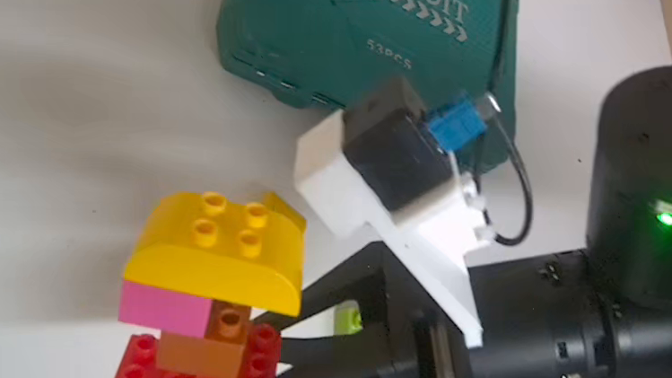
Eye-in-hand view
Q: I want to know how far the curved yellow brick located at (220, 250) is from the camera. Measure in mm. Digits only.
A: 233
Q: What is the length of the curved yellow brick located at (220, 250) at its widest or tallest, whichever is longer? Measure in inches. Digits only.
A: 2.5
